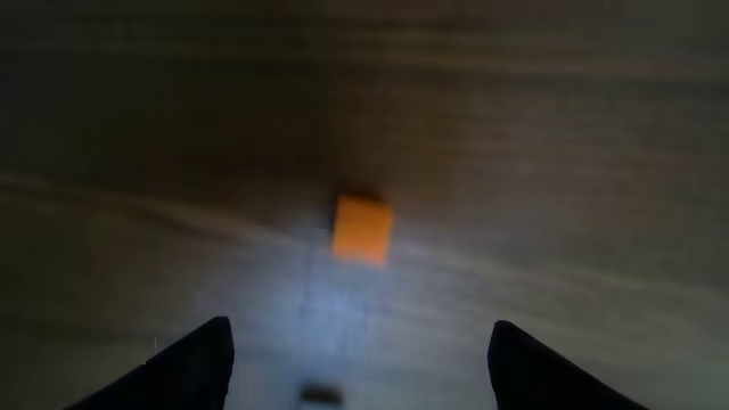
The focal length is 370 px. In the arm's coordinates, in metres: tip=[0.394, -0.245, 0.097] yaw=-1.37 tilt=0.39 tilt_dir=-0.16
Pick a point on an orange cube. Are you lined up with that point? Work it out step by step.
Orange cube: pixel (363, 229)
Where the gripper would land: (341, 252)
Offset right in the image ≈ 0.009 m
Offset up in the image ≈ 0.016 m
Image right, in the arm's axes = (cos(yaw), sin(yaw)) = (cos(-1.37), sin(-1.37)) = (0.199, -0.980)
Image up, in the arm's axes = (-sin(yaw), cos(yaw)) = (0.980, 0.199)
Move = offset right × image right + offset up × image up = 0.009 × (0.199, -0.980) + 0.016 × (0.980, 0.199) = (0.017, -0.006) m
New position = tip + move = (0.394, -0.245) + (0.017, -0.006) = (0.411, -0.251) m
Distance to move = √(0.017² + (-0.006)²) = 0.018 m
Lined up (within 0.02 m)? 0.018 < 0.02, so yes
